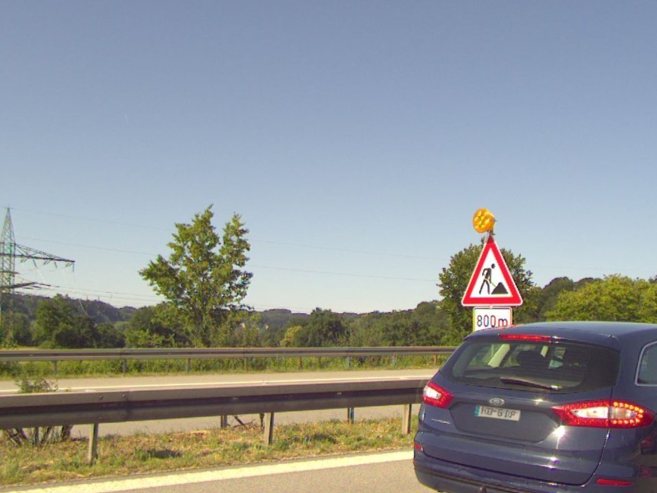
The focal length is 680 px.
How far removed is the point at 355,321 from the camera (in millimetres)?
28142

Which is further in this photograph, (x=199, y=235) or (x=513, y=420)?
(x=199, y=235)

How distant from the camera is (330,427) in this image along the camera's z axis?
8.30 metres

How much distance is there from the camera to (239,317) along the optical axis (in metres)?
24.3

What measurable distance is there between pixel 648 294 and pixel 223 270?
3117 cm

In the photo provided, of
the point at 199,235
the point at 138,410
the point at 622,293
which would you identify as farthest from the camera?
the point at 622,293

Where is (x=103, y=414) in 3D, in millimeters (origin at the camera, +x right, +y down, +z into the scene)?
(-2149, 1530, 6238)

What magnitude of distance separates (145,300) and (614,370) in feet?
82.9

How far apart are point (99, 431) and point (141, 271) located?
723 inches

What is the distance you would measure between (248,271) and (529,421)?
2515 cm

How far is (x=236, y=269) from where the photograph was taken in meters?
29.0

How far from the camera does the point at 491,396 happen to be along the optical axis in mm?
4623

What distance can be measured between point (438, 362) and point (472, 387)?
0.28m

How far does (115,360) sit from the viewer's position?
21713mm

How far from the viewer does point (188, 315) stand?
27.3 m

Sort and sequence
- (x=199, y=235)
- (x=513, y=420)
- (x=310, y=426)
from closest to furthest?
(x=513, y=420), (x=310, y=426), (x=199, y=235)

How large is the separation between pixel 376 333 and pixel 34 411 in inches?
939

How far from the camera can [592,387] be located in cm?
427

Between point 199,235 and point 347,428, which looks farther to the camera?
point 199,235

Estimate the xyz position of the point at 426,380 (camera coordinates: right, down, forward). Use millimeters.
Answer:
(726, 954, 5013)

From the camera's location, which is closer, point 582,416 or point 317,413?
point 582,416

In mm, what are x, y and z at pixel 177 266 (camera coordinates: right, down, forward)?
(-6244, 792, 27691)

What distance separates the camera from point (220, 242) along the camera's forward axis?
27.8m
